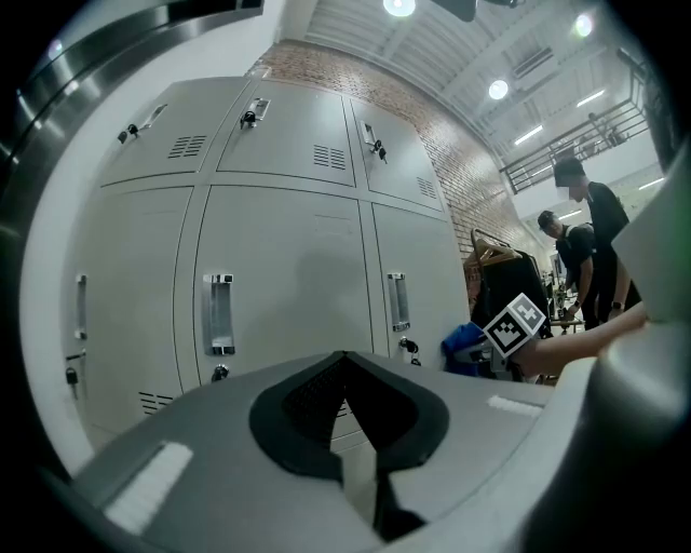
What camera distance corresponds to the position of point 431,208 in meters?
0.398

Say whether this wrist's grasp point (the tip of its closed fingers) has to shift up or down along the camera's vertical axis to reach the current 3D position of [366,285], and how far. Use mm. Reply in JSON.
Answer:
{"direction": "up", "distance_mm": 36}

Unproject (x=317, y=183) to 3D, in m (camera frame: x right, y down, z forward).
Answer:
(-0.052, -0.170, 0.274)

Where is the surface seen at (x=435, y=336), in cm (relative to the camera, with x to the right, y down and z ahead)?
(19.3, 13.2, 31.4)

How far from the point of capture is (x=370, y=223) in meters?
0.301

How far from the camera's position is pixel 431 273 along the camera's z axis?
13.45 inches

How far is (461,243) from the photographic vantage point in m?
1.572

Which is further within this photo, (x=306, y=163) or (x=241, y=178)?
(x=306, y=163)

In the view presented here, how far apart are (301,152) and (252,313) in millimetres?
308

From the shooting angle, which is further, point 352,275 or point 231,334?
point 352,275

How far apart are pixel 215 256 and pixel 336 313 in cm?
19.3

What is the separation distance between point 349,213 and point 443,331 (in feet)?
1.058

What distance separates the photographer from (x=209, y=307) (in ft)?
0.578

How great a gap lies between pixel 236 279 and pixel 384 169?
39.8cm

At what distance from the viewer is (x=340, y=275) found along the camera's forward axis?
0.841 ft

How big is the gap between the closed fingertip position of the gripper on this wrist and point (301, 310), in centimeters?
13.4

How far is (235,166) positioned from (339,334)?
1.084ft

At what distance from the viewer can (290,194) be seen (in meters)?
0.249

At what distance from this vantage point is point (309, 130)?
29.4 cm

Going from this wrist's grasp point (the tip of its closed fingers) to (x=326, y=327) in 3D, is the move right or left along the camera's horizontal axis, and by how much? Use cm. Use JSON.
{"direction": "left", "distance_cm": 3.7}

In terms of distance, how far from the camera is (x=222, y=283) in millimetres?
188

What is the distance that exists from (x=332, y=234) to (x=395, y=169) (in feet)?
0.934

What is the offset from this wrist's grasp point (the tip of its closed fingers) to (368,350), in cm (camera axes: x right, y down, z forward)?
(2.9, 6.9, 14.0)

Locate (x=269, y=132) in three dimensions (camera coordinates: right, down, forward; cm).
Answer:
(-15.9, -29.8, 25.5)

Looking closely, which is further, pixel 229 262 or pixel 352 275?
pixel 352 275
